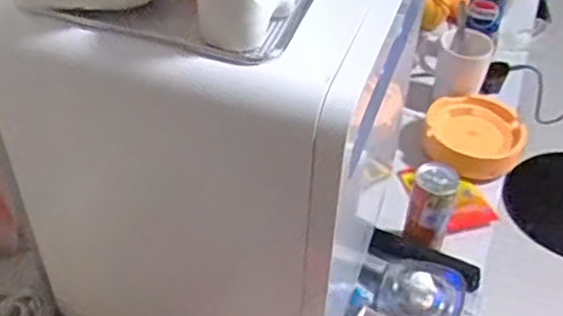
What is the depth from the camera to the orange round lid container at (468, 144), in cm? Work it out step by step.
Edge pixels: (422, 139), (527, 139)
Actual size across the line of sight ≈ 15.7 cm
Size in pixels = 527 - 422 = 105 px
Focal length ≈ 680 px
Distance = focal length · actual size / size in pixels = 680 · 15.7 / 105 = 101.7 cm
